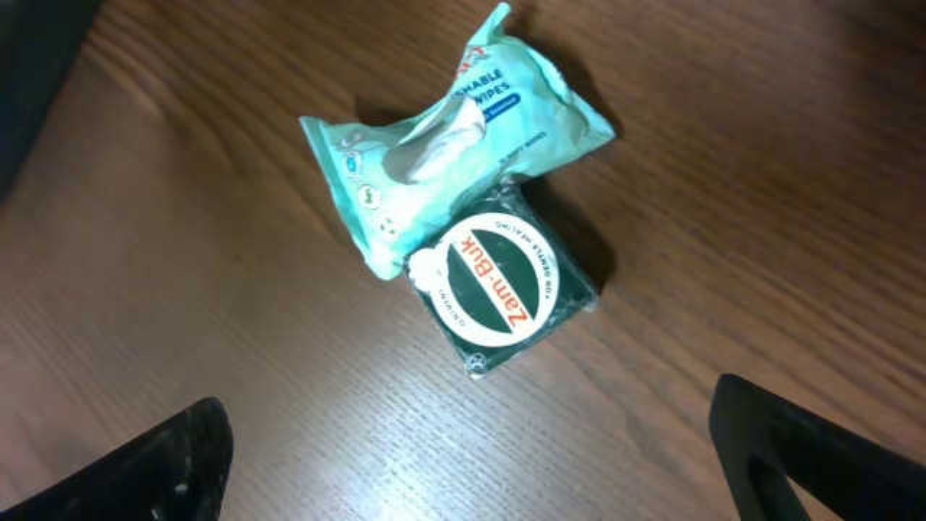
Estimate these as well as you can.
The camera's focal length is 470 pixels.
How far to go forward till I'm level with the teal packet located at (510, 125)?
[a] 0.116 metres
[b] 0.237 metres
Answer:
a
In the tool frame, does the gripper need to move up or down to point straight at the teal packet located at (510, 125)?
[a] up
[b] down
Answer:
a
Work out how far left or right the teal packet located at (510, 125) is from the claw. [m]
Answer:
0.019 metres right.
